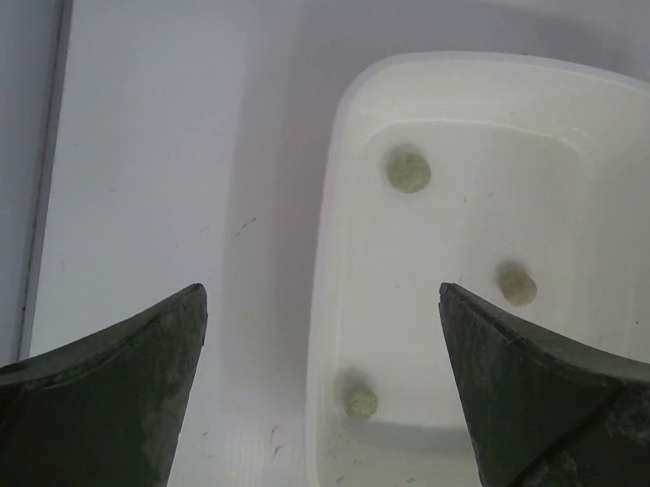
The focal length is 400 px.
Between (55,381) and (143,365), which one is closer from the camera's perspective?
(55,381)

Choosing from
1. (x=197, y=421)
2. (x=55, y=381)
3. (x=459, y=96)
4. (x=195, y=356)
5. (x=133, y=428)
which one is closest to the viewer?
(x=55, y=381)

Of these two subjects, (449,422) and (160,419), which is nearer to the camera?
(160,419)

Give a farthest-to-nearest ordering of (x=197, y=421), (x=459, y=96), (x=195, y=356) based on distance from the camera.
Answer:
1. (x=197, y=421)
2. (x=459, y=96)
3. (x=195, y=356)

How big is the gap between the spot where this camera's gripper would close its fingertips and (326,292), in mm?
201

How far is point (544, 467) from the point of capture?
3.09 inches

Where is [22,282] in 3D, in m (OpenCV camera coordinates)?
(-0.277, 0.035, 0.355)

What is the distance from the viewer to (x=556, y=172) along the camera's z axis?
36.2 cm

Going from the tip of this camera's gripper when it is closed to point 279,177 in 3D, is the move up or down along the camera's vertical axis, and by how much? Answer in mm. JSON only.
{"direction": "up", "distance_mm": 78}

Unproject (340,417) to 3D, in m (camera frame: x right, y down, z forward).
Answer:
(0.012, 0.157, 0.358)

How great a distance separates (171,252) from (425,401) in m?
0.266

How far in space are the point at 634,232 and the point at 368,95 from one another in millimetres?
252

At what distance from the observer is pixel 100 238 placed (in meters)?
0.344

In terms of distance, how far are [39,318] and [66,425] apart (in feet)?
1.134

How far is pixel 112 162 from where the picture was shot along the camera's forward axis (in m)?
0.343

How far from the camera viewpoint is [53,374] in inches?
2.74

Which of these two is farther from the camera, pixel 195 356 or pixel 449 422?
pixel 449 422

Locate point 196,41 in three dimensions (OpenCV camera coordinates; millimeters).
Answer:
(-116, -179, 344)

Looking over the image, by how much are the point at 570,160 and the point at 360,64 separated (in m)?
0.213

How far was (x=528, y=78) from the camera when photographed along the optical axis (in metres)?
0.299

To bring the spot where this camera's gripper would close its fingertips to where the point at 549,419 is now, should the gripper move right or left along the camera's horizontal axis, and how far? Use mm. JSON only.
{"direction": "right", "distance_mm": 45}

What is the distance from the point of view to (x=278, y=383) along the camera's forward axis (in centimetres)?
35.5

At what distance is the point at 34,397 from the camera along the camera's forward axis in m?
0.062

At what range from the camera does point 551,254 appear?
0.364m

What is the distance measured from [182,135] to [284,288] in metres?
0.162

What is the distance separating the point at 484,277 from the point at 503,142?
12.4 cm

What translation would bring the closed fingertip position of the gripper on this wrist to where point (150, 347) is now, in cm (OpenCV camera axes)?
(-4.4, 0.8, -4.7)
